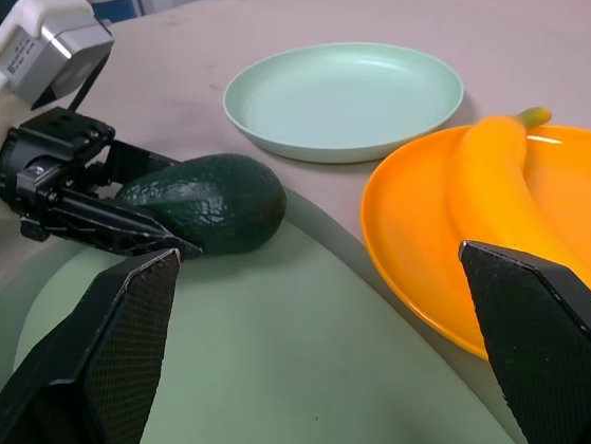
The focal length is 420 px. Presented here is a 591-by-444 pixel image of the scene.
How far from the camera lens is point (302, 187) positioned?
293 millimetres

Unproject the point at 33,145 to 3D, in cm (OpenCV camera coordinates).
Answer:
(-13.1, -3.9, 20.3)

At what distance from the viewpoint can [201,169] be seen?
0.739ft

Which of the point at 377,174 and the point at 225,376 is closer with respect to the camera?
the point at 225,376

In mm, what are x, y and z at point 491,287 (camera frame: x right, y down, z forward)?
(42, 14, 91)

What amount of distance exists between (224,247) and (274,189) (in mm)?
43

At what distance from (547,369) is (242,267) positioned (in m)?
0.18

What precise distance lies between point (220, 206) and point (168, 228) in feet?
0.09

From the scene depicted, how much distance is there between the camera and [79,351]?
5.9 centimetres

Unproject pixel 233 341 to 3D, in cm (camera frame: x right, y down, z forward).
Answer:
(-3.1, 6.0, 20.6)

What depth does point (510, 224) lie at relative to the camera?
21.5cm

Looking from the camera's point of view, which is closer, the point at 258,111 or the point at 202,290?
the point at 202,290

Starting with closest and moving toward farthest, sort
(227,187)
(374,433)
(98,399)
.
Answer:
(98,399), (374,433), (227,187)

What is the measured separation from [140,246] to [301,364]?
99 mm

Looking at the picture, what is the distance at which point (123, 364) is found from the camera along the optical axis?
0.07 metres

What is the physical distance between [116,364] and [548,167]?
300mm

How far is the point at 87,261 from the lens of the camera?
0.25m

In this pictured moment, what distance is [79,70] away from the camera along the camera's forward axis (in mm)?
205

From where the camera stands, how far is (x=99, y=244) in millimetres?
211

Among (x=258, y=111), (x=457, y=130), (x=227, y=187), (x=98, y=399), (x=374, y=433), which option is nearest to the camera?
(x=98, y=399)

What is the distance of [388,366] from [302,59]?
0.34 metres

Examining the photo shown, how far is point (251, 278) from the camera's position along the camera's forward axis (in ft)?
0.77

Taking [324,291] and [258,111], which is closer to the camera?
[324,291]
